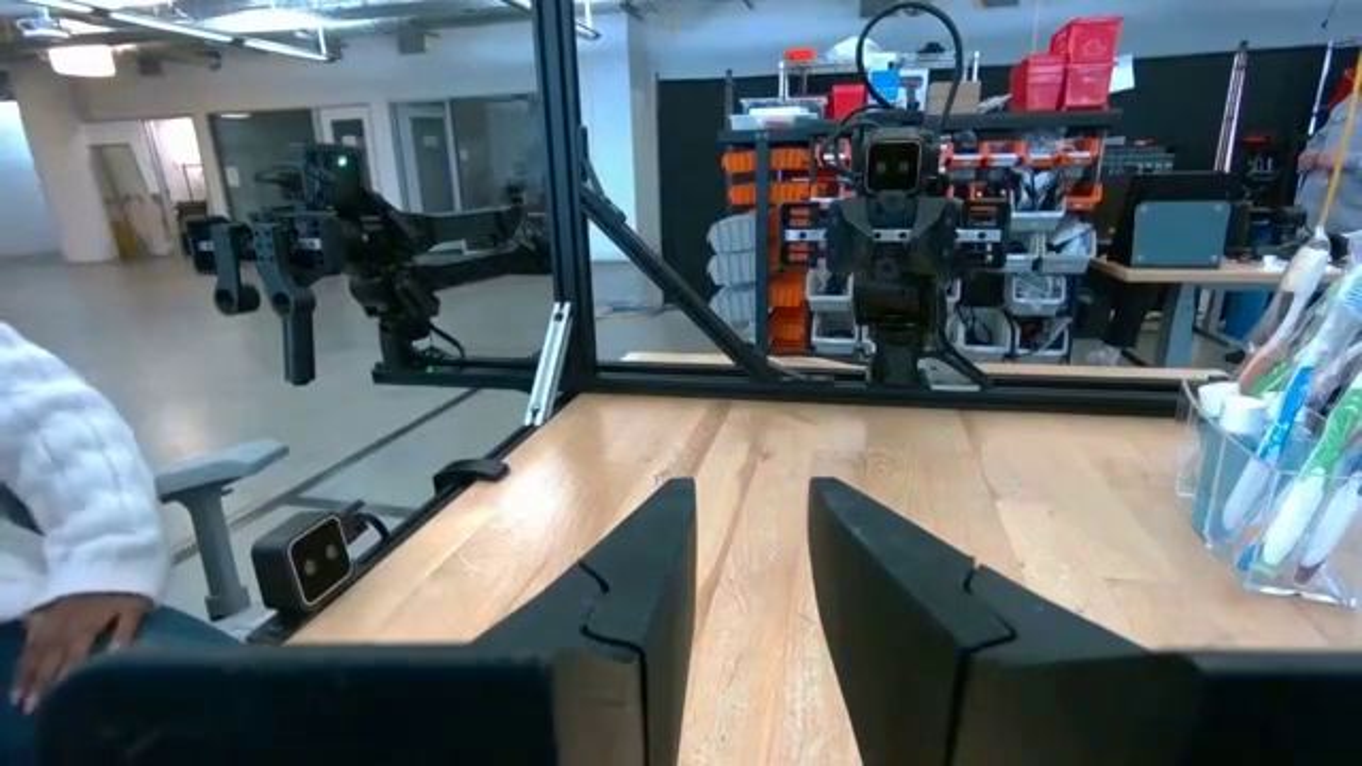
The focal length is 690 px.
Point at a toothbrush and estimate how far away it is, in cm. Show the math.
Position in the image: (1307, 267)
Opposite edges: (1247, 391), (1317, 247)
Span in the image = sqrt((1317 - 1247)^2 + (391 - 247)^2) = 160 px
Physical span: about 10.2 cm
Distance from the camera = focal length * physical span / span in the image = 690 * 10.2 / 160 = 44.0 cm
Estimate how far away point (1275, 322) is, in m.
0.463
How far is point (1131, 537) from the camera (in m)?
0.468
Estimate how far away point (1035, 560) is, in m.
0.444
